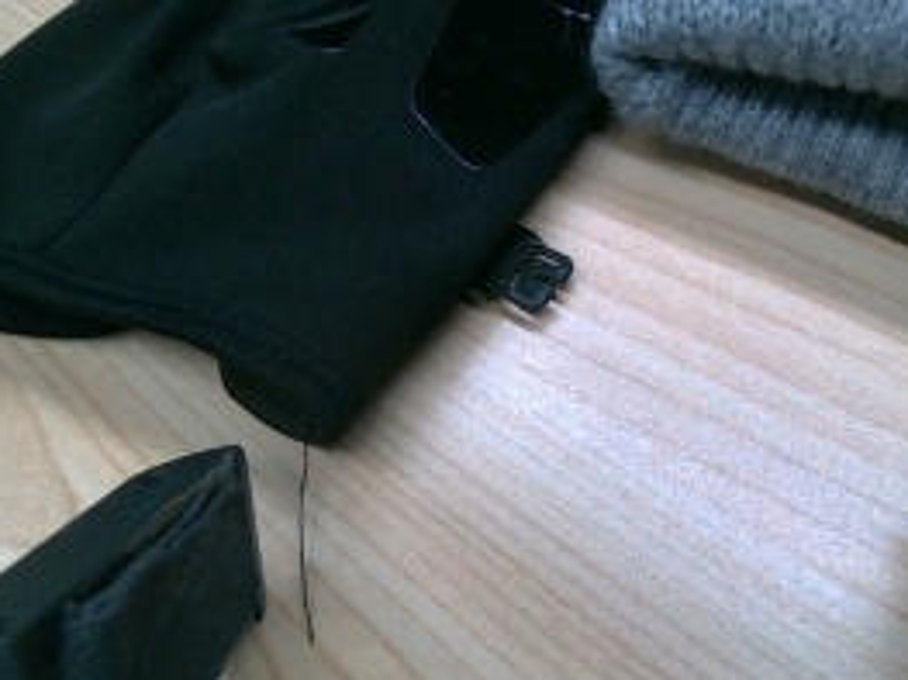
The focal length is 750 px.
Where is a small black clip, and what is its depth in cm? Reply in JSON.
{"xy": [526, 270], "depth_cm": 11.7}
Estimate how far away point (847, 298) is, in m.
0.118
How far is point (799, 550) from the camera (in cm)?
10.0
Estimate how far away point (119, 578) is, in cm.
6.0
